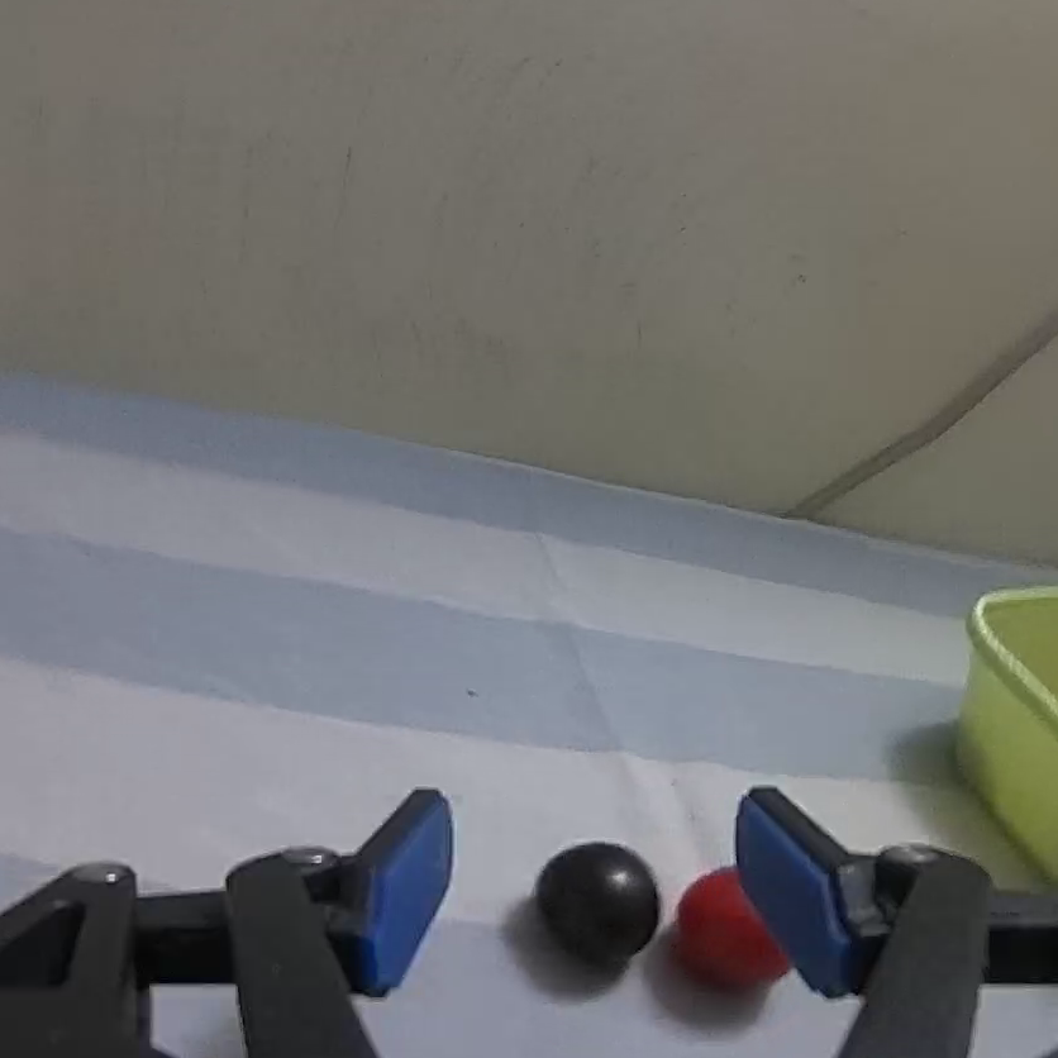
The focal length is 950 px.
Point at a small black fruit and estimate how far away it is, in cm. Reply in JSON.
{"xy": [599, 896], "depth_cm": 19.0}
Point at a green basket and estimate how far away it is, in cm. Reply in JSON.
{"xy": [1028, 684], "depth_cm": 26.3}
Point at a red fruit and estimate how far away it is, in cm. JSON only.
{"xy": [725, 929], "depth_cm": 19.3}
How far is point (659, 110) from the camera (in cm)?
32.9
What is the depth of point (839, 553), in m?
0.435
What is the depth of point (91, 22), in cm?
25.4
